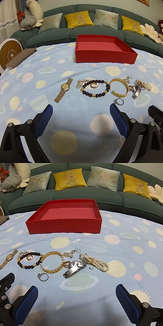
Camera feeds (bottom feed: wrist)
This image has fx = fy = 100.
Tip to tip, the silver watch @ (74, 268) measures about 51 millimeters.
Relative to the camera, the silver watch @ (74, 268) sits at a depth of 187 millimeters.
